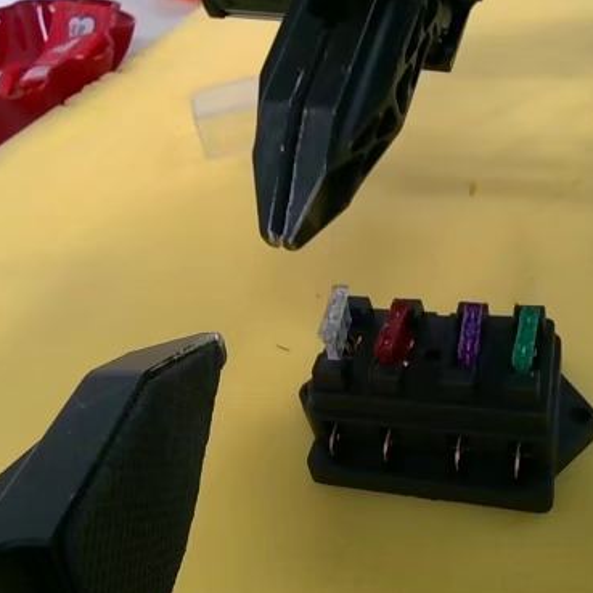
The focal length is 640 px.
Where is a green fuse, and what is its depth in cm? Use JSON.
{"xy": [524, 352], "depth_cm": 15.0}
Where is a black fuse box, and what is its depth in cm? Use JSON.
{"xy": [420, 421], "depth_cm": 15.7}
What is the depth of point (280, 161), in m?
0.145
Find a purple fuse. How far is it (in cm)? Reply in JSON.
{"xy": [473, 312], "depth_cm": 16.0}
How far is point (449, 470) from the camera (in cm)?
15.9
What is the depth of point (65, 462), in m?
0.064
